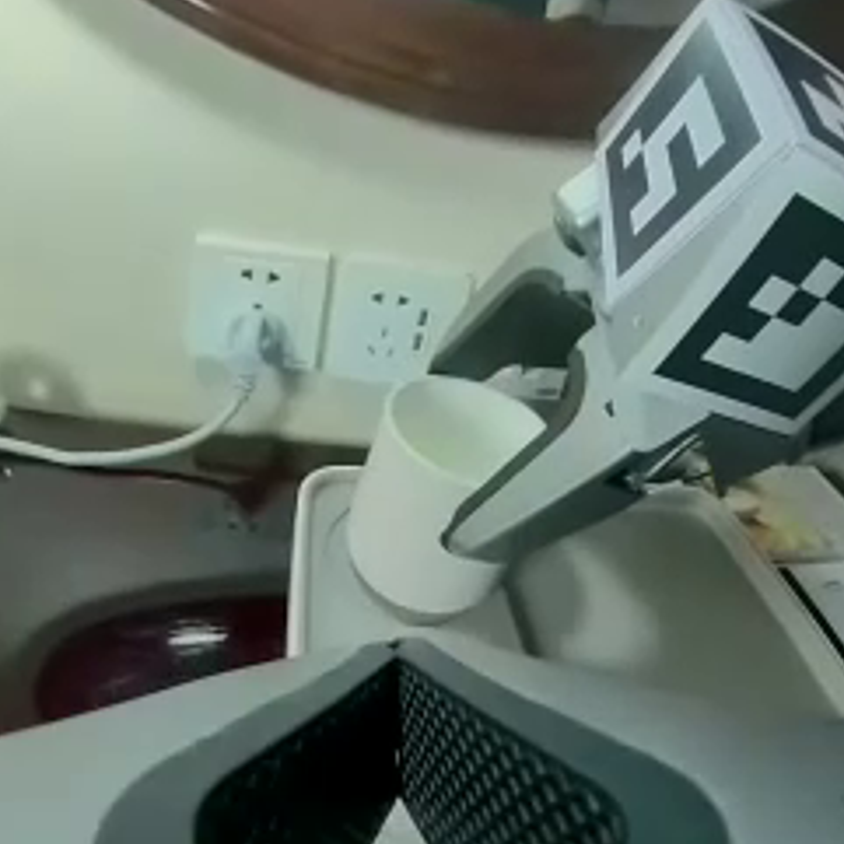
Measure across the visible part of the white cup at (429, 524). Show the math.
Physical size: about 11.9 cm
Edges: (404, 616), (469, 383)
Apparent size = sqrt((469 - 404)^2 + (616 - 383)^2) = 242 px
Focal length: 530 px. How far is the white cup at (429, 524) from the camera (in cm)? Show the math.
Depth = focal length * physical size / apparent size = 530 * 11.9 / 242 = 26.1 cm
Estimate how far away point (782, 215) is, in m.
0.089
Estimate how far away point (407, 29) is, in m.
0.264
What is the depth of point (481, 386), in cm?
26.4
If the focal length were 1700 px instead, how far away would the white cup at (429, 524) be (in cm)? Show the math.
Depth = focal length * physical size / apparent size = 1700 * 11.9 / 242 = 83.6 cm
